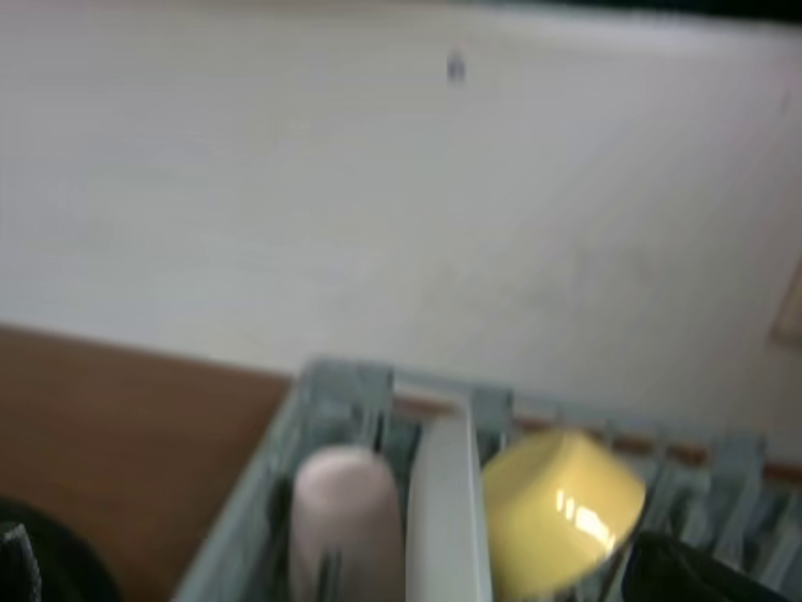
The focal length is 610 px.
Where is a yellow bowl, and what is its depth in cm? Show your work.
Pixel: (565, 494)
Endpoints: (557, 430), (573, 582)
Span in pixels = √((573 - 557)² + (582 - 430)²) = 153 px
True span ≈ 9.1 cm
Depth = focal length · true span / span in pixels = 610 · 9.1 / 153 = 36.3 cm
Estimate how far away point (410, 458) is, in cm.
52.5
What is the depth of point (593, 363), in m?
0.614
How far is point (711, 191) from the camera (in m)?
0.538
